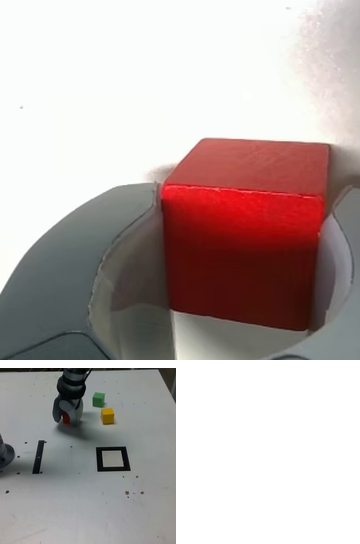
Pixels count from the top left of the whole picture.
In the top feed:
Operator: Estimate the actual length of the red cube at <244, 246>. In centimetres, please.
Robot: 5.3 cm
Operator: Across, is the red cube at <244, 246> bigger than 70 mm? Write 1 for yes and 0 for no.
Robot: 0
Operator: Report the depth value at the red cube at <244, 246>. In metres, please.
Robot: 0.111 m
